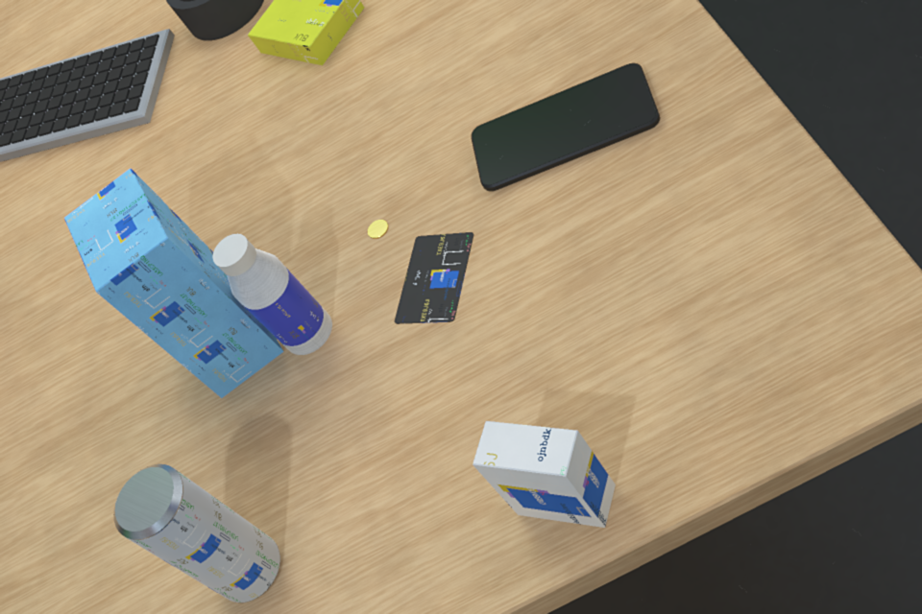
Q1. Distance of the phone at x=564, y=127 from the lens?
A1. 943 millimeters

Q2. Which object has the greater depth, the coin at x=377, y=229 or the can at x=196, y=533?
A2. The coin

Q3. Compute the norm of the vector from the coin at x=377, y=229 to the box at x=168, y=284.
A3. 203 millimeters

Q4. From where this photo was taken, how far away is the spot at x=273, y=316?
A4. 885 millimeters

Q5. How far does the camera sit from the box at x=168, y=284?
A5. 841 millimeters

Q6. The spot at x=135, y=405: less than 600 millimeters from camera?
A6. No

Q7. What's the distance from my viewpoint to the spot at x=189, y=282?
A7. 849 millimeters

